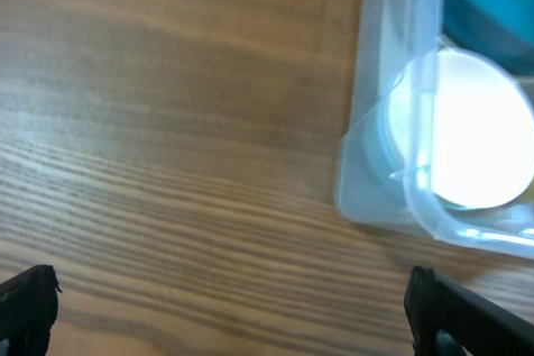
The axial distance from the jaws to the container located at 386,198 is 16 centimetres.
To line the gripper up with the container located at 386,198, it needs to move 11 centimetres to the right.
